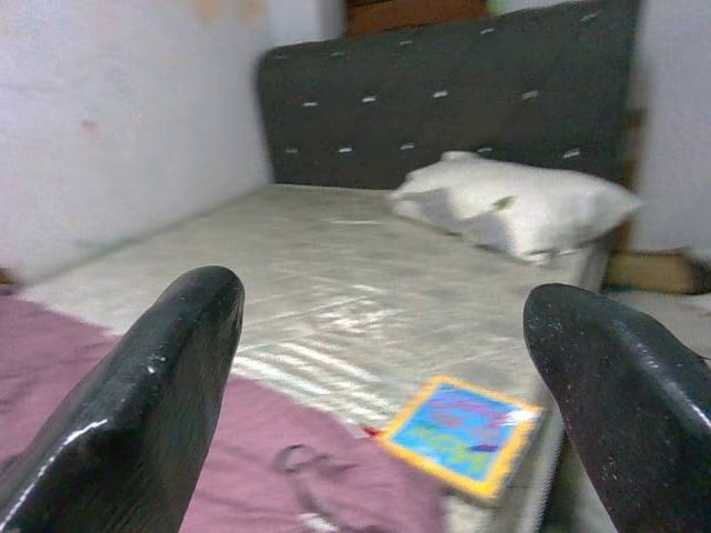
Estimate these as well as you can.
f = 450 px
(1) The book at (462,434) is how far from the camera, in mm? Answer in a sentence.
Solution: The distance between the lens and the book at (462,434) is 586 millimeters.
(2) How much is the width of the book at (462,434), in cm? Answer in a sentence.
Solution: To fit around the book at (462,434), the fingers should spread 15.9 centimeters.
